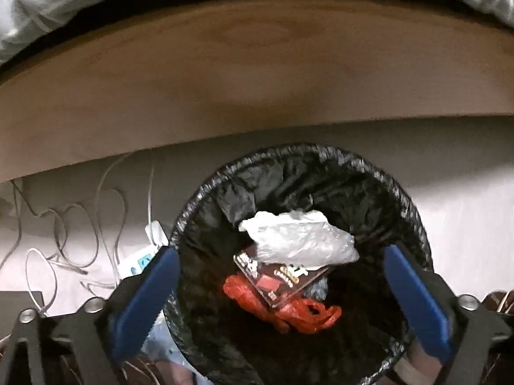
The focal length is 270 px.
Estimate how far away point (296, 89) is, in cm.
23.3
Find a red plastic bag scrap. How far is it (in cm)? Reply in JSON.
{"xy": [296, 315], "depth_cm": 36.3}
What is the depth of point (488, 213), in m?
0.545
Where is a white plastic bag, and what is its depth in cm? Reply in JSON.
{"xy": [303, 239], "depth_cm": 35.6}
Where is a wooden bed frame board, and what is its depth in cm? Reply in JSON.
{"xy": [269, 60], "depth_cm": 19.2}
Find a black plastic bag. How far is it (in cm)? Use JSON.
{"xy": [294, 371], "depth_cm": 24.0}
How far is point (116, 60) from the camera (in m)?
0.153
